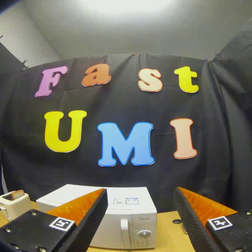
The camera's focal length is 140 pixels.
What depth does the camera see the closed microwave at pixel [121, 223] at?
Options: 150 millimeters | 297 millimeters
297 millimeters
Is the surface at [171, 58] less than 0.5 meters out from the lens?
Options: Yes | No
No
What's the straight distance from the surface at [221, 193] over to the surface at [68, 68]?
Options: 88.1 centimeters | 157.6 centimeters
157.6 centimeters
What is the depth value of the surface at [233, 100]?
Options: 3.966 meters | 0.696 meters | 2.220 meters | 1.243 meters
0.696 meters
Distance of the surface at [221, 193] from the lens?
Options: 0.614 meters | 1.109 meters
0.614 meters
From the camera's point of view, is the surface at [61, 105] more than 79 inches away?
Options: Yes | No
No
